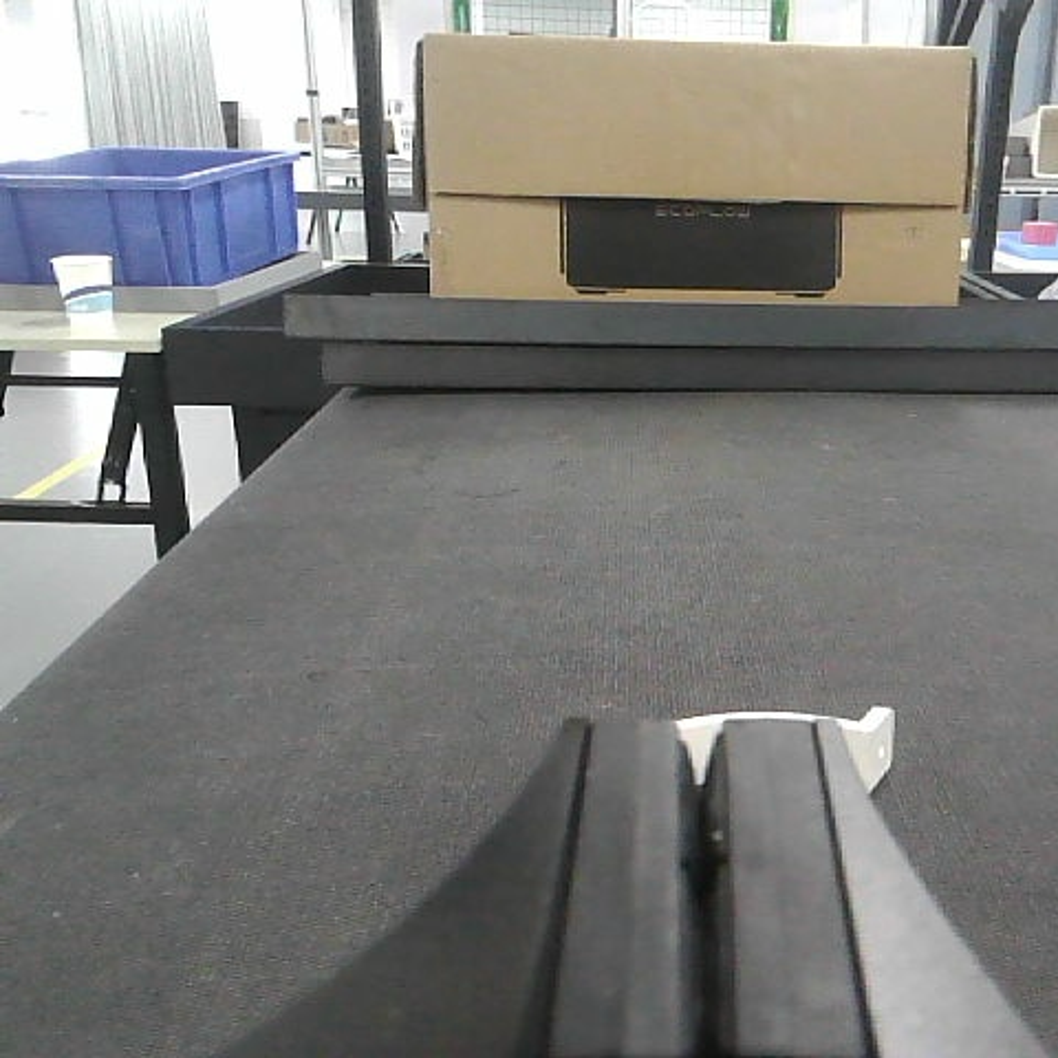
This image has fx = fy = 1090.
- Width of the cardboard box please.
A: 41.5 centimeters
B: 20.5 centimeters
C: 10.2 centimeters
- B
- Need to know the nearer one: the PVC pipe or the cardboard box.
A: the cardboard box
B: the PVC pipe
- B
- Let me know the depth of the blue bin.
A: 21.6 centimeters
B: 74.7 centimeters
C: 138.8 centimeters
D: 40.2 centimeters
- C
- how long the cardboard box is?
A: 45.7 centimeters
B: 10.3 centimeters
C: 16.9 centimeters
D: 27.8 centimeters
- A
